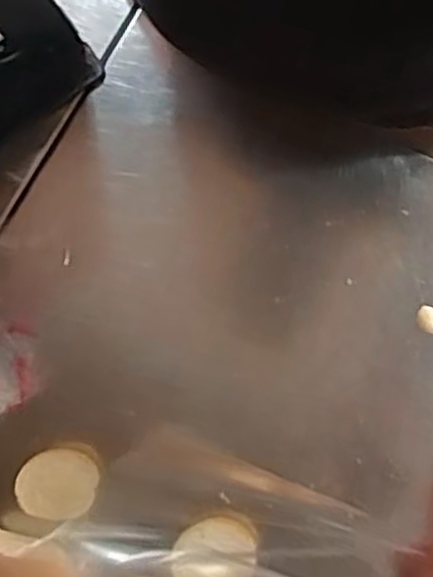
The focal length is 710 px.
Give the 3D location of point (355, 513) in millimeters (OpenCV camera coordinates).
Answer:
(97, 154, 513)

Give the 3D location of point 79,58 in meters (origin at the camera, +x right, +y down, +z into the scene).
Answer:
(-0.107, -0.181, 0.546)

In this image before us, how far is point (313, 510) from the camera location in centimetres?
52.1

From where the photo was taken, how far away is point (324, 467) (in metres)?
0.525

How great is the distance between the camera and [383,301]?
0.527 metres

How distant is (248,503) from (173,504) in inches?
2.12

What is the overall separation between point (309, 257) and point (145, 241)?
0.414 feet

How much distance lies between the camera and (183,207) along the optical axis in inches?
21.65

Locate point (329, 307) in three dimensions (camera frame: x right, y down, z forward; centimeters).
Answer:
(8.5, 1.3, 53.2)

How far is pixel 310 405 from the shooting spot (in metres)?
0.533

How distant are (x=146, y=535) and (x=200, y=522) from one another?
39 millimetres

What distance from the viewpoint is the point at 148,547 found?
0.525 metres

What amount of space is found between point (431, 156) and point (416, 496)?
0.811 ft

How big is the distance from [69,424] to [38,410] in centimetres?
2.5

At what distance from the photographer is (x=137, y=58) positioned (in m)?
0.547

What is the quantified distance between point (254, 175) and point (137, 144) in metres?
0.095

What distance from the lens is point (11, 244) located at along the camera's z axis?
1.808 ft

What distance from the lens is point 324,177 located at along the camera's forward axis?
0.537 meters
